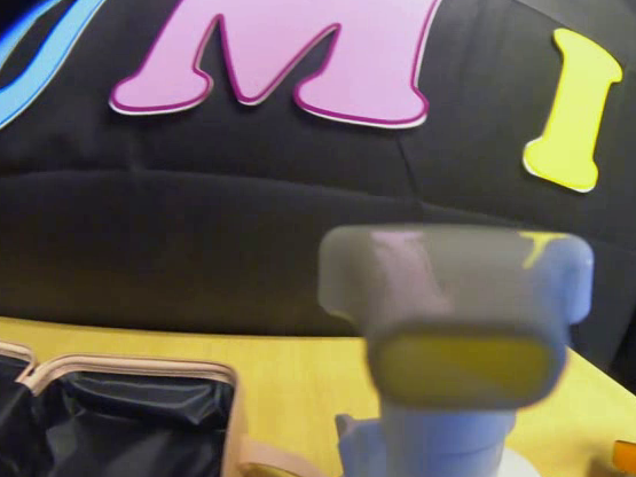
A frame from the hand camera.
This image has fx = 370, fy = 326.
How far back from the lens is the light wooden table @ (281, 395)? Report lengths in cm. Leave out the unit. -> 40.5
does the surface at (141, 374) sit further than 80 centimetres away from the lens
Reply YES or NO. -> NO.
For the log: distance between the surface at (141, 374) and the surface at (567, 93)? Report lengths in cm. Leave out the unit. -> 66.2
